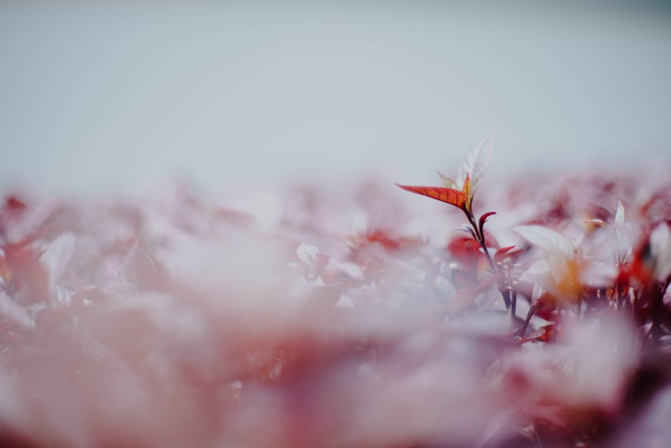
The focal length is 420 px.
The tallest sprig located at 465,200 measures 5 cm across.
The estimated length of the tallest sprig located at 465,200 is 10 cm.
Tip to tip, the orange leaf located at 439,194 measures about 4 cm.
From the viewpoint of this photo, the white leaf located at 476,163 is 24 cm away.
